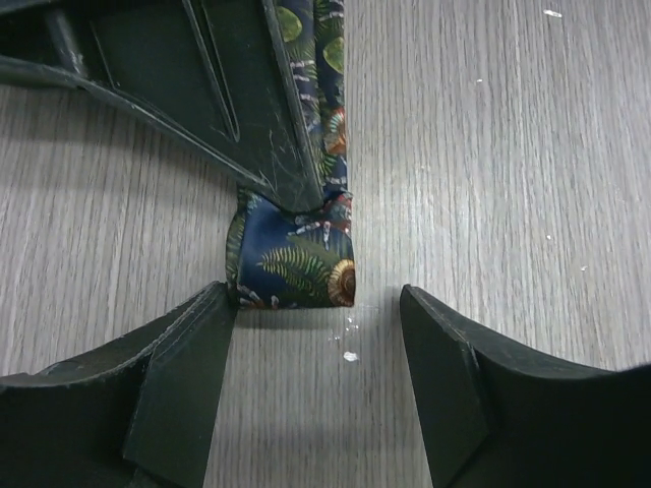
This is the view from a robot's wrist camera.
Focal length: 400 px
- Distance from camera: which is greater, the spot at [179, 380] or the spot at [244, 268]?
- The spot at [244, 268]
- What's the range from the camera to the spot at [68, 388] (meters)?
- 0.053m
- how far apart the spot at [517, 426] and the spot at [244, 268]
(in meters)
- 0.093m
- Now determine: the spot at [611, 215] or the spot at [129, 388], which is farther from the camera?
- The spot at [611, 215]
- Can you estimate how far the spot at [129, 388] is from the spot at [507, 254] (meters)?
- 0.145m
- From this vantage point, how far off is the spot at [507, 254] (meters)?
- 0.163m
- How far away from the viewer does the spot at [517, 426] sit (meters)?
- 0.063m
- Measure the straight-line distance from the spot at [611, 215] to the spot at [68, 388]. (in meters)
- 0.198m
